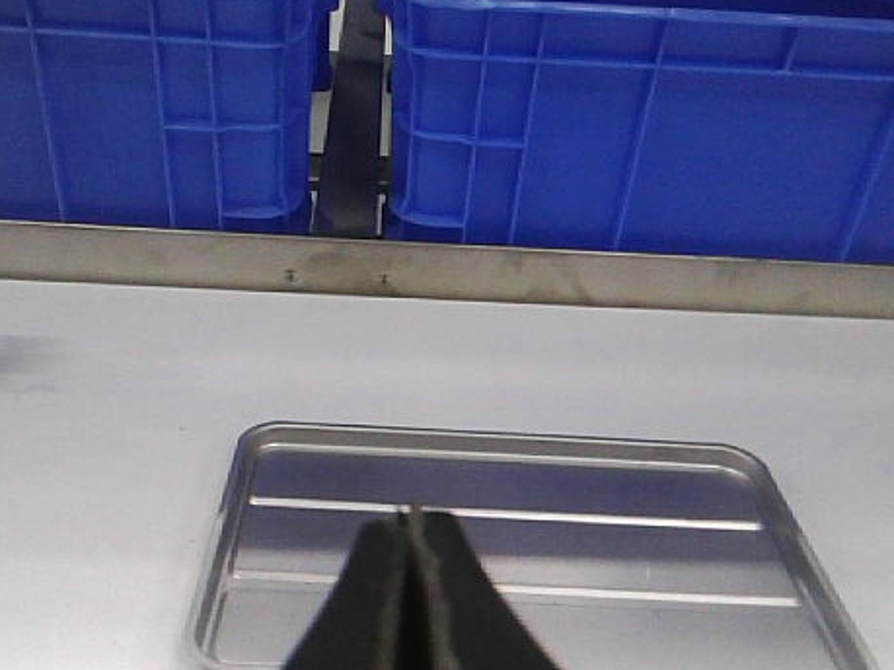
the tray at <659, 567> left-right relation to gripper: Right.
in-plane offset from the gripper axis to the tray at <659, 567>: 102 mm right, 153 mm down.
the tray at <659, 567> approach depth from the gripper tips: 228 mm.
